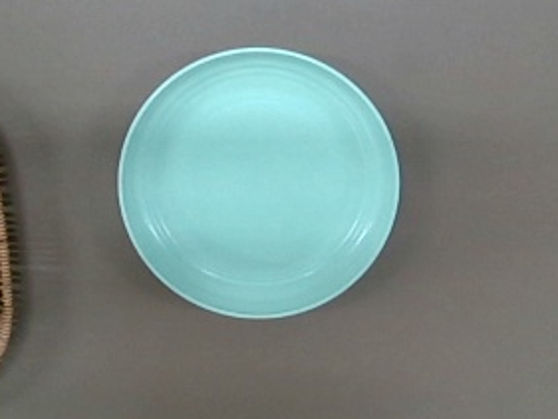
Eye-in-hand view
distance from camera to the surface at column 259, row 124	55.1 cm.
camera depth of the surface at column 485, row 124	55.9 cm.
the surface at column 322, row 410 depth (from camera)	62.1 cm.
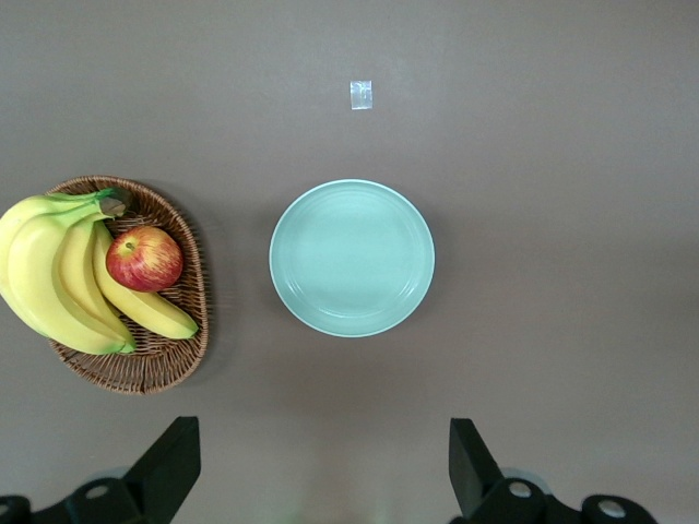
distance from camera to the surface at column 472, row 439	13.1 cm.
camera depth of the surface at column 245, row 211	51.4 cm.
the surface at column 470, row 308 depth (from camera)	55.3 cm.
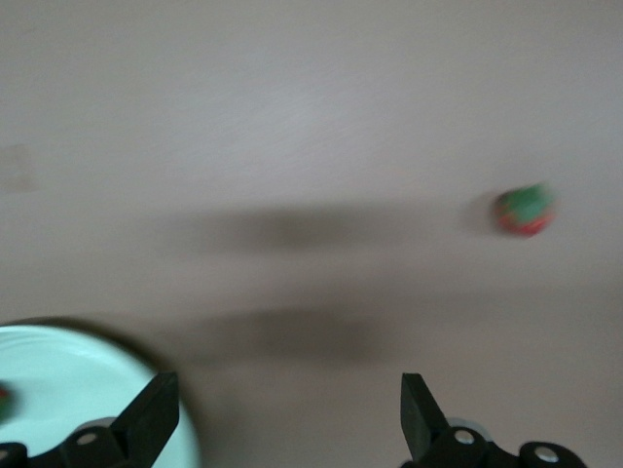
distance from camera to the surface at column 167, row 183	24.1 cm.
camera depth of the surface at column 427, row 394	13.0 cm.
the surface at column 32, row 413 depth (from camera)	25.8 cm.
